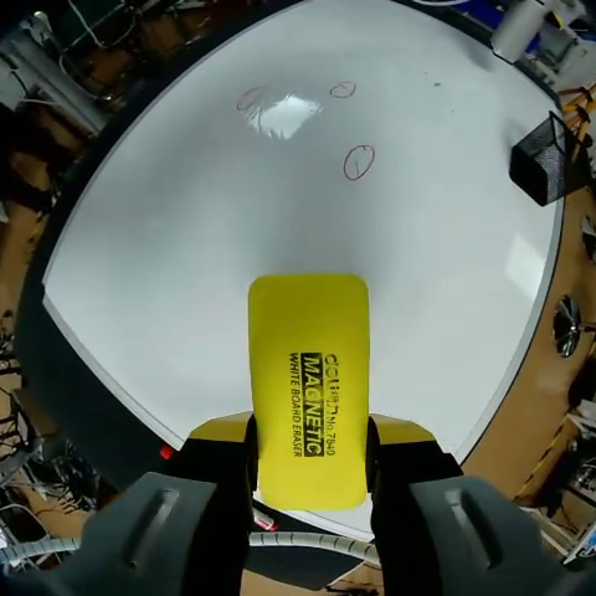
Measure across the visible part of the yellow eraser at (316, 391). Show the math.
Physical size ≈ 4.3 cm
Edges: (252, 391), (368, 391)
Apparent size = 368 − 252 = 116 px
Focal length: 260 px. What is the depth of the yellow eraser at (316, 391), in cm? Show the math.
Depth = focal length × physical size / apparent size = 260 × 4.3 / 116 = 9.6 cm
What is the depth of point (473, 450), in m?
0.227
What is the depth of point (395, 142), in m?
0.235
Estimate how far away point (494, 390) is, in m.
0.225
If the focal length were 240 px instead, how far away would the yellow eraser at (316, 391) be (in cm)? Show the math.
Depth = focal length × physical size / apparent size = 240 × 4.3 / 116 = 8.9 cm
